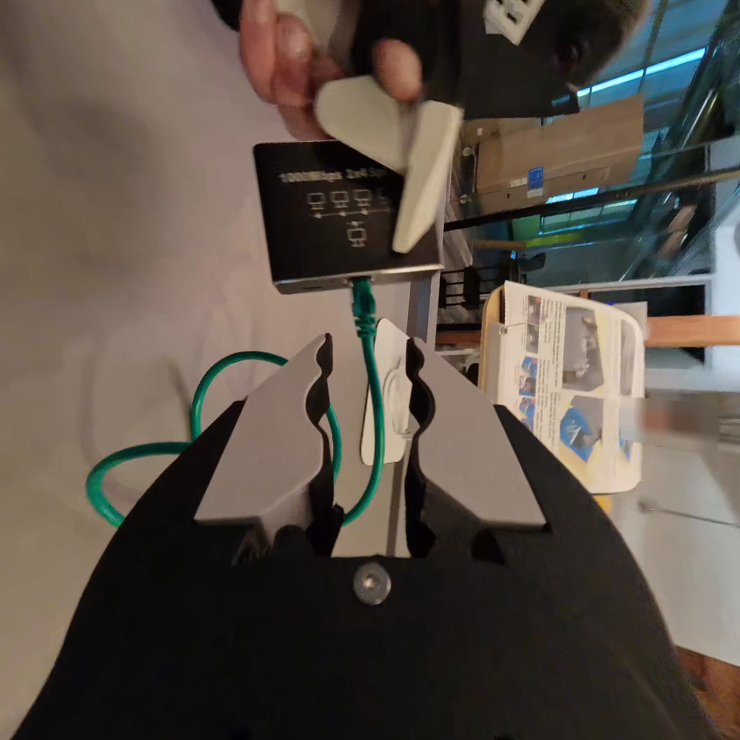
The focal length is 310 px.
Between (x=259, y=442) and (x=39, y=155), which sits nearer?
(x=259, y=442)

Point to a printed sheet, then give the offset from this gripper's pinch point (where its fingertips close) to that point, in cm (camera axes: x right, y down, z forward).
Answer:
(568, 384), offset (28.9, 3.6, 30.0)

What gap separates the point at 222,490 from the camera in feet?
0.222

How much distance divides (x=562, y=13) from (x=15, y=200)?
0.280 m

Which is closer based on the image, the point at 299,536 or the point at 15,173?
the point at 299,536

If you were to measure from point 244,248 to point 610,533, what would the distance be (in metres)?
0.284

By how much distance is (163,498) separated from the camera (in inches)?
2.60

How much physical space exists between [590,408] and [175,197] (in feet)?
1.806

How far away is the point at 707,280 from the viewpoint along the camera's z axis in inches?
122.69

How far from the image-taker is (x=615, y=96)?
4296 mm

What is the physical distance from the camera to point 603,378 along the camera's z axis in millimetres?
472

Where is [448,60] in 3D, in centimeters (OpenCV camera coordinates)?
(3.0, -11.9, 11.9)

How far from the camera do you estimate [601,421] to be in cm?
46.5

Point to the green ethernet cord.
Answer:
[376, 389]

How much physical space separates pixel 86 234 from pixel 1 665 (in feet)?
0.709

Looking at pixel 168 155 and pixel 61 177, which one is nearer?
pixel 61 177

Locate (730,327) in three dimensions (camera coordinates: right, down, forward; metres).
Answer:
(2.381, -0.282, 2.053)

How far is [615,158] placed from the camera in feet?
9.645

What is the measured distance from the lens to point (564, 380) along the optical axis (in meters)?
0.451
